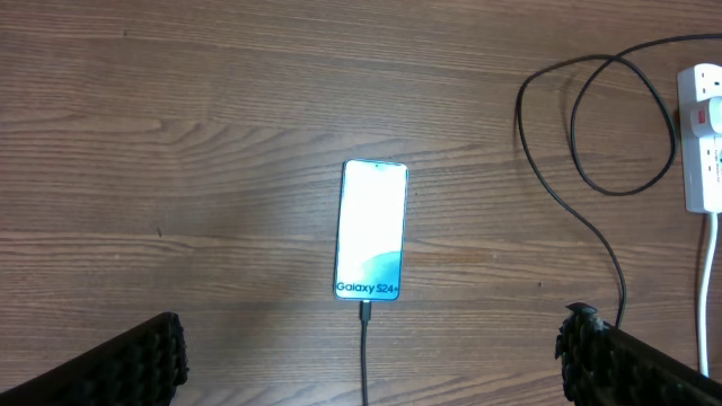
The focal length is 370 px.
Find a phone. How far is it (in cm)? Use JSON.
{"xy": [372, 213], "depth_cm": 41.9}
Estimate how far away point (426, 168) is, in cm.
44.4
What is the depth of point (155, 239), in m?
0.381
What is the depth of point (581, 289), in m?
0.475
